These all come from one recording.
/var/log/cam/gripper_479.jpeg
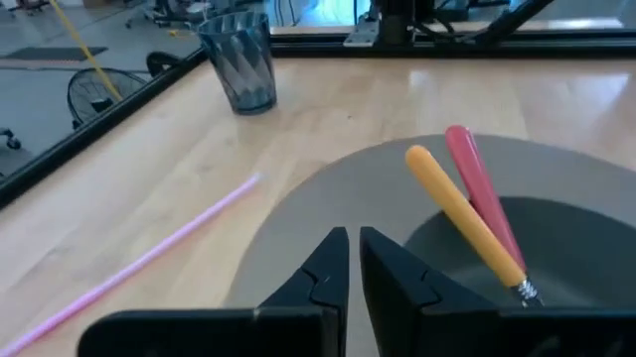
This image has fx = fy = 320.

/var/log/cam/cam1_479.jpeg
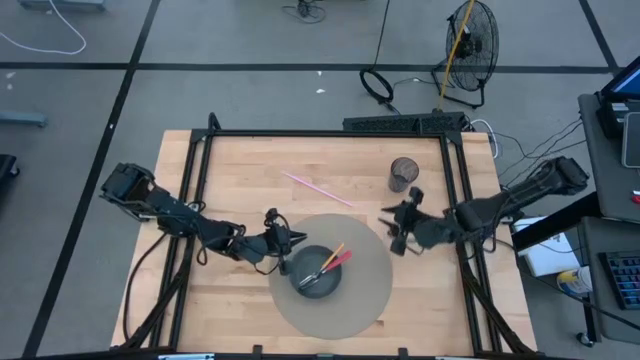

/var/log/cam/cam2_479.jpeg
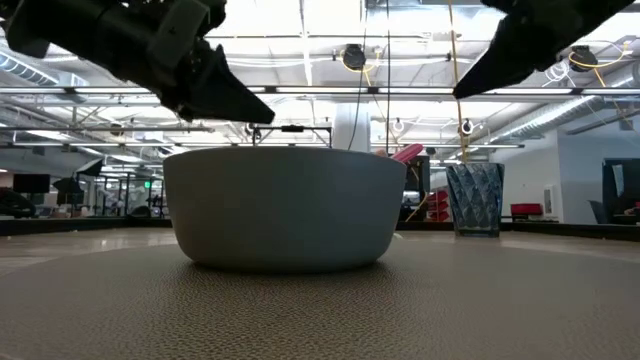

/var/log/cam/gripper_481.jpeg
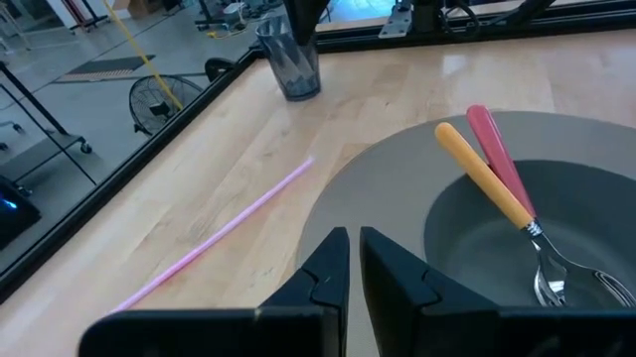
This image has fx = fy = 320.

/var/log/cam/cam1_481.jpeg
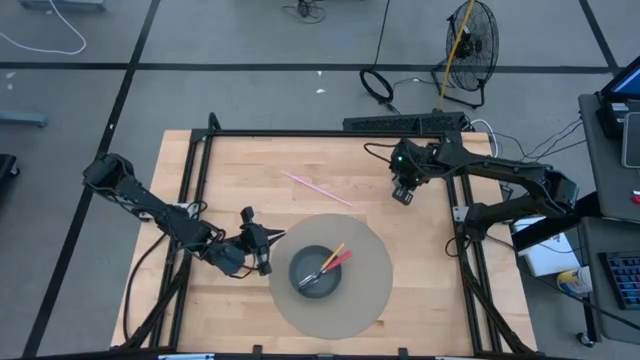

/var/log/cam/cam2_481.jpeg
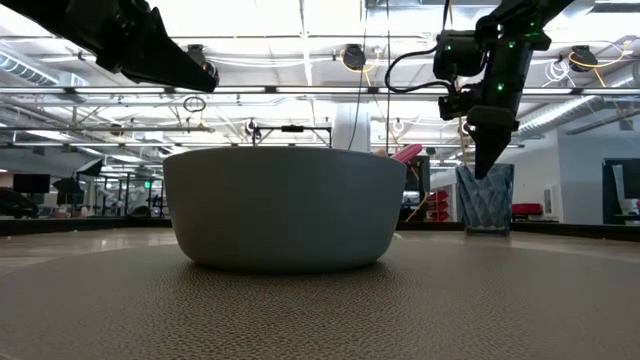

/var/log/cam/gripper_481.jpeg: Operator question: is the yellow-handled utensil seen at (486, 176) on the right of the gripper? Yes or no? Yes.
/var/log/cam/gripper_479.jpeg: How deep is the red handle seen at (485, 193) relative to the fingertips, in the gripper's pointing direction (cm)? Approx. 8.1 cm.
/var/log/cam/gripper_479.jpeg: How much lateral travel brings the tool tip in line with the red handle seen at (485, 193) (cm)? Approximately 8.7 cm right.
